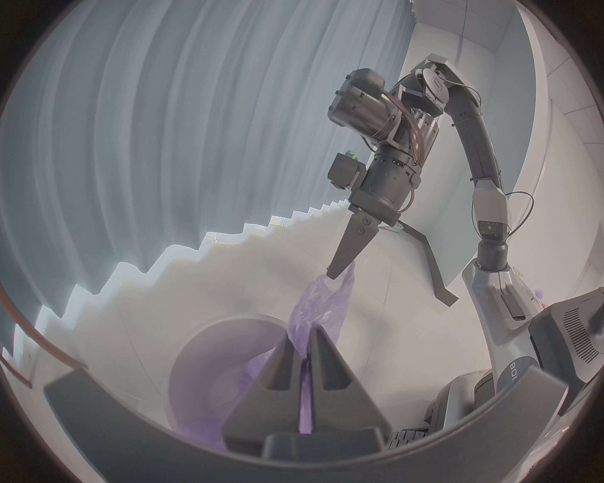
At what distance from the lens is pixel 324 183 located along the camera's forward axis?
1.165 meters

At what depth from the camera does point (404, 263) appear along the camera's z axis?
3.488 ft

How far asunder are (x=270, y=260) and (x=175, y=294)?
40.5cm

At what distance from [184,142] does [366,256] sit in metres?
1.051

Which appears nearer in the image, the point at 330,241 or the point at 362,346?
the point at 362,346

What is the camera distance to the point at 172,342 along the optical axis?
0.322 m

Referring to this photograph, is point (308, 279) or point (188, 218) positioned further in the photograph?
point (308, 279)

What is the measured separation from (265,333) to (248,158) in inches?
22.74

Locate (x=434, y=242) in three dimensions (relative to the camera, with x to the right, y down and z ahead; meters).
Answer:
(1.304, 0.006, 1.338)

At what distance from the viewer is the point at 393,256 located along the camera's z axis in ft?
3.641

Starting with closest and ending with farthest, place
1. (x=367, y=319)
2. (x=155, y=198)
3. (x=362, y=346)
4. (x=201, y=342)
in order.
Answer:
(x=201, y=342) → (x=155, y=198) → (x=362, y=346) → (x=367, y=319)

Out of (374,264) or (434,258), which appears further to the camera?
(434,258)

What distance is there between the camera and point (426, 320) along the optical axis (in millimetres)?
656

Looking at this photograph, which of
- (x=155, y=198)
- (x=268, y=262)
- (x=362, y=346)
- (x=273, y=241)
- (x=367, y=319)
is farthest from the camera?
(x=273, y=241)

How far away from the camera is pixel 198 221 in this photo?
0.523m

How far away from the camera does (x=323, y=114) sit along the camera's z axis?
735 millimetres

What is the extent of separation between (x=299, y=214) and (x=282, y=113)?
27.91 inches

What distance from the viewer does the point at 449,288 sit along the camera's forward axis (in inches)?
30.83

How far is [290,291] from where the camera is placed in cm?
61.5

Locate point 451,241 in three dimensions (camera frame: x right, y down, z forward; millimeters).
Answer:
(1196, -2, 1023)

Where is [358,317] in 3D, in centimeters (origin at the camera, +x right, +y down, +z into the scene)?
(22.0, 29.9, 58.9)

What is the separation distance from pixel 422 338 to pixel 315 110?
3.961 ft

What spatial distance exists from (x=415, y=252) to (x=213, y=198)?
5.146 feet
